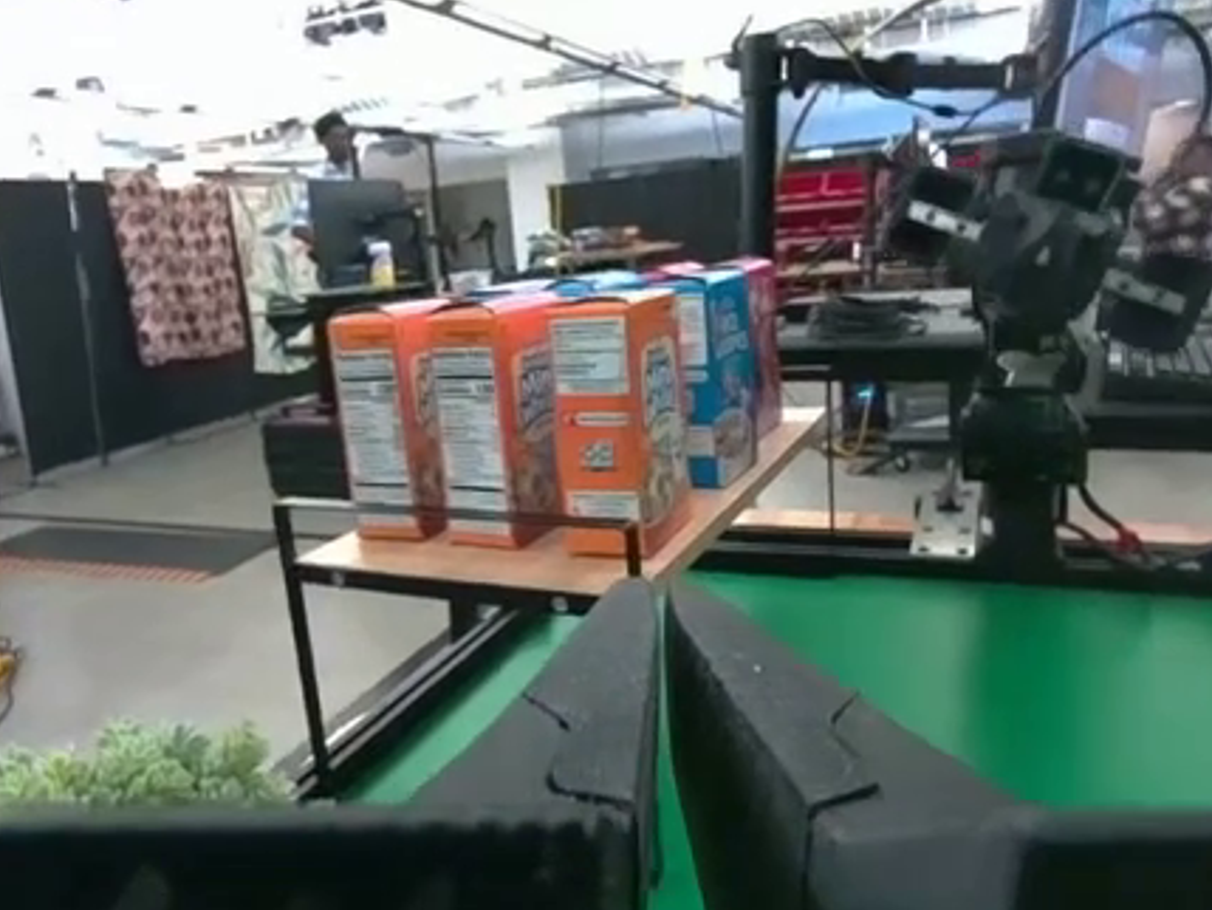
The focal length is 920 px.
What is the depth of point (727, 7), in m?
4.731
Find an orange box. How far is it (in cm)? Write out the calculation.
Pixel: (377, 334)
Edges: (387, 303), (387, 538)
Apparent size = 538 - 303 = 235 px
Physical size ≈ 12.6 cm
Distance = focal length * physical size / apparent size = 920 * 12.6 / 235 = 49.3 cm
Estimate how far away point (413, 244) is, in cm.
447.5
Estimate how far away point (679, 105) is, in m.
5.062
